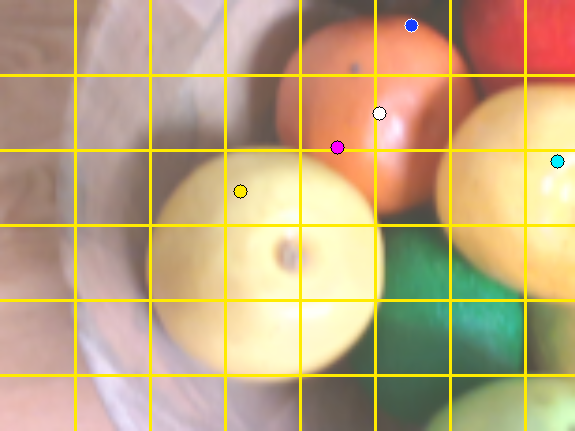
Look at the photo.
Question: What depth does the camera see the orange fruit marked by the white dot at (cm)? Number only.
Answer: 26.3

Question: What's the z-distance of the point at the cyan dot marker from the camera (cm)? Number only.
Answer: 23.7

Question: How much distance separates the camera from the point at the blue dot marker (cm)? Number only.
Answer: 27.6

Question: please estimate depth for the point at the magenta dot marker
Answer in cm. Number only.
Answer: 26.9

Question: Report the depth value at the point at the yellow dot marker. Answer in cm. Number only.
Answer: 24.2

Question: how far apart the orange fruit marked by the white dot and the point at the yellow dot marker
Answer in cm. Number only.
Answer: 5.7

